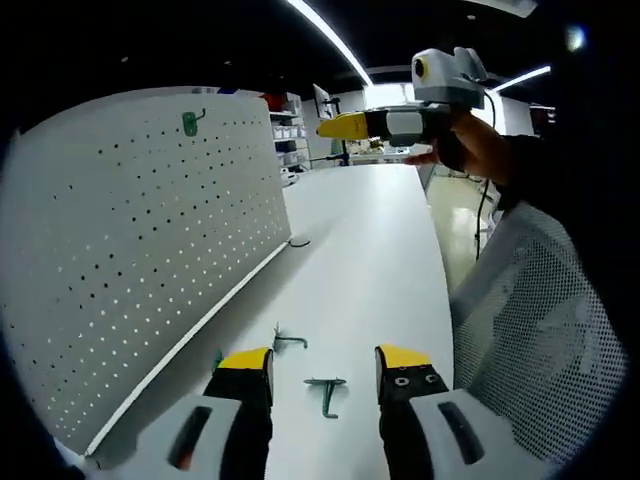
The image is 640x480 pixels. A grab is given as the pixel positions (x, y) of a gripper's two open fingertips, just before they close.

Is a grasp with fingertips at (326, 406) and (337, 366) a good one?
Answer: Yes

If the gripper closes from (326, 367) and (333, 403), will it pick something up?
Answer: Yes

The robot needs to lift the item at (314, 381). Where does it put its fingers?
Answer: [[290, 380], [363, 384]]

